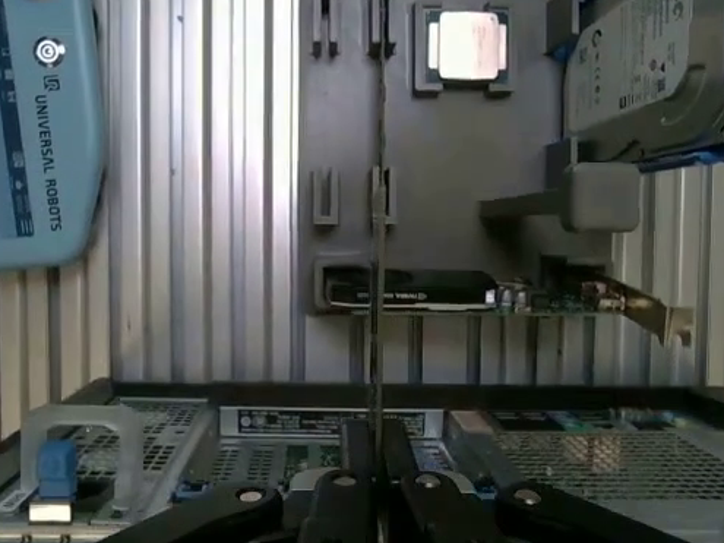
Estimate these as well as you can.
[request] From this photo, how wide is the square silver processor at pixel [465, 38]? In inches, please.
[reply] 2.0 in
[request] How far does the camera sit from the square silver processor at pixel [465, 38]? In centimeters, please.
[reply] 35.9 cm
